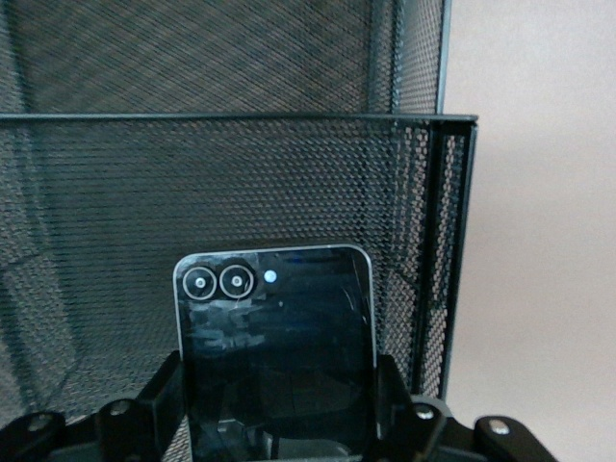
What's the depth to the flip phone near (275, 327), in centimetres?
13.5 centimetres.
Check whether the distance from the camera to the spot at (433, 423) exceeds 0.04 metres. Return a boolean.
True
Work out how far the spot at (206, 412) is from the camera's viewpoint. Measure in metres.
0.136 metres.
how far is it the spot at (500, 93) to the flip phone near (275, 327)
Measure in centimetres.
26.3 centimetres.
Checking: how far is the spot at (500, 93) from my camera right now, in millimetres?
288 millimetres.
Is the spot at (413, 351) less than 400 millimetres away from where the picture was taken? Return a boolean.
True
